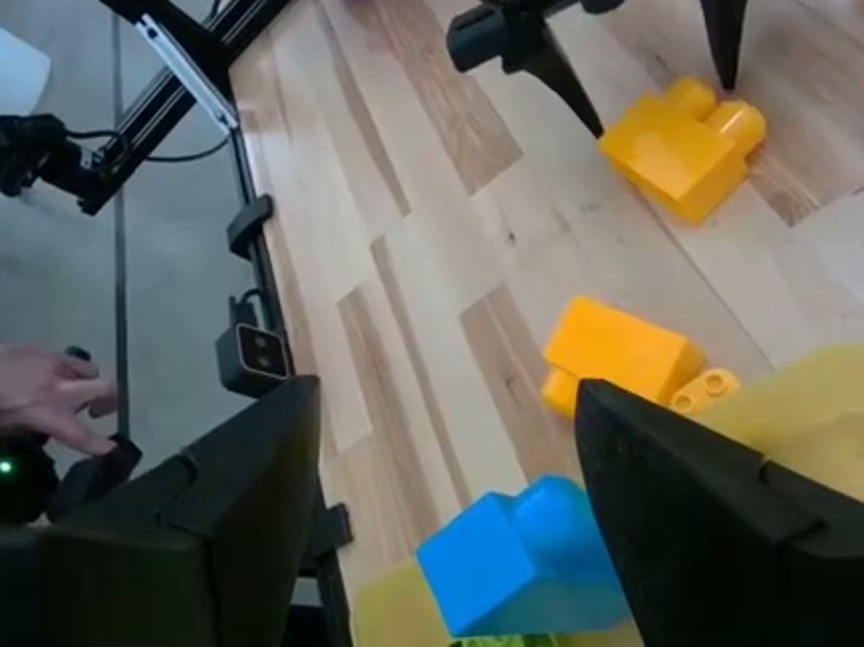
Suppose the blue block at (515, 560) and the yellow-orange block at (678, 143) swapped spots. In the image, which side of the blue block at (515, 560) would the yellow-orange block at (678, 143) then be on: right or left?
left

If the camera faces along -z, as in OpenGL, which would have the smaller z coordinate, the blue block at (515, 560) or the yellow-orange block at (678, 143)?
the yellow-orange block

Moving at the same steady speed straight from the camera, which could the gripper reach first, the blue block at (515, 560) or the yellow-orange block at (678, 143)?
the blue block

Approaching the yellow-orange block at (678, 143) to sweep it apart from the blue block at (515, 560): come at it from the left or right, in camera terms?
left

